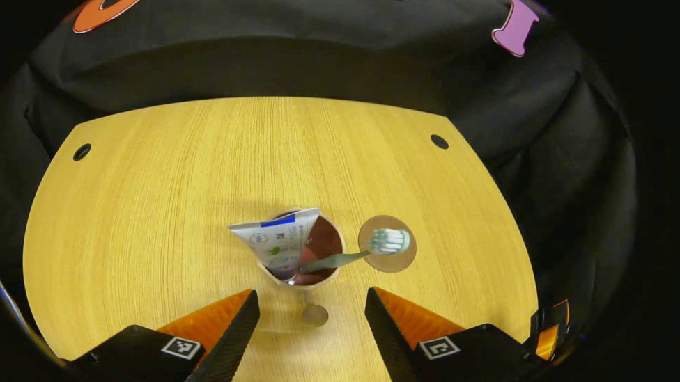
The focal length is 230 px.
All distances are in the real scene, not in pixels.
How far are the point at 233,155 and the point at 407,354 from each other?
1.152 feet

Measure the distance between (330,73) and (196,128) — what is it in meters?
0.29

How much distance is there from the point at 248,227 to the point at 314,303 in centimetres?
17.5

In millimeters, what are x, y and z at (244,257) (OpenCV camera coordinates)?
(-112, 90, 235)

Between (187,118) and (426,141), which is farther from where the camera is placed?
(426,141)

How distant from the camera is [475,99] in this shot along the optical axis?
0.50 m

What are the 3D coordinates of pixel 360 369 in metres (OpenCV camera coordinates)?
(0.034, 0.241, 0.185)

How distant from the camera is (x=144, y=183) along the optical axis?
242 millimetres

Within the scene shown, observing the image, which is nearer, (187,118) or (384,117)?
(187,118)

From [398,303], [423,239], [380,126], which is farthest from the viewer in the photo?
[380,126]

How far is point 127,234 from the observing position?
0.19 meters

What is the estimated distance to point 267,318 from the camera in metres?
0.20

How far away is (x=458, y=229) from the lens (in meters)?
0.35

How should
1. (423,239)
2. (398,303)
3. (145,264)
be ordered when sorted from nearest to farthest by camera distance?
(398,303) → (145,264) → (423,239)

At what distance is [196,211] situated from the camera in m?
0.25

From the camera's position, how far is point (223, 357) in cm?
6.4

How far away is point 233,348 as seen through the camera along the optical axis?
0.258 ft

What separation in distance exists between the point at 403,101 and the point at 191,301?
604 millimetres

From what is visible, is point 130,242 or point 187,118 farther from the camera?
point 187,118

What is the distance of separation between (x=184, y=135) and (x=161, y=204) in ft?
0.53

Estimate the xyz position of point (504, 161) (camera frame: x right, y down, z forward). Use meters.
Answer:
(0.613, -0.136, 0.657)

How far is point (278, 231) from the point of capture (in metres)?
0.12

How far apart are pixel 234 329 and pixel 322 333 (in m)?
0.16
